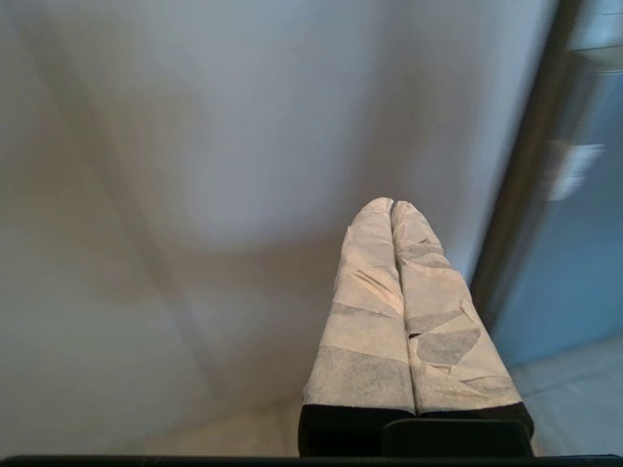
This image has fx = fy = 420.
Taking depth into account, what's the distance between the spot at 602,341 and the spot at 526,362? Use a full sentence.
The direct distance between the spot at 602,341 and the spot at 526,362 works out to 22.0 cm.
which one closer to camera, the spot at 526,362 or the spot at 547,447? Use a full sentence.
In this photo, of the spot at 526,362 and the spot at 547,447, the one closer to the camera is the spot at 547,447.
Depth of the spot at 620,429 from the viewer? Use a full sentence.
The estimated depth of the spot at 620,429 from the camera is 88.7 cm.
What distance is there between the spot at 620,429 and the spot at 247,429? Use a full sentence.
A straight line from the spot at 620,429 to the spot at 247,429 would be 83.6 cm long.
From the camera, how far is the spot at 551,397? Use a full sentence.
In camera coordinates, the spot at 551,397 has a depth of 95.0 cm.
